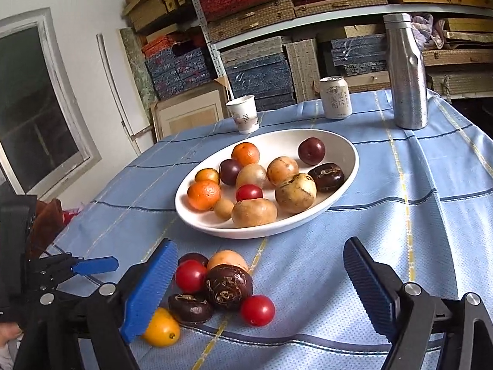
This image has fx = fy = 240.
Viewing this image upside down (turned, not mirrored), which side of the yellow fruit at pixel <162, 333> is the cherry tomato at pixel <256, 308> on, left or right?
Left
From the camera's viewpoint, should the cherry tomato at pixel <256, 308> be moved right or left to close the sideways gap to the yellow fruit at pixel <162, 333>?
Left
If the image is covered over from the bottom upward, is the yellow fruit at pixel <162, 333> hidden before the orange fruit at pixel <202, 194>?
Yes
A rope from the camera is just long enough to reach the yellow fruit at pixel <162, 333>. Would it reach the orange fruit at pixel <202, 194> too?
No
In OpenGL-style texture coordinates with v = 0 at the bottom of the image, which has the smaller v, the orange fruit at pixel <202, 194> or the cherry tomato at pixel <256, 308>?
The cherry tomato
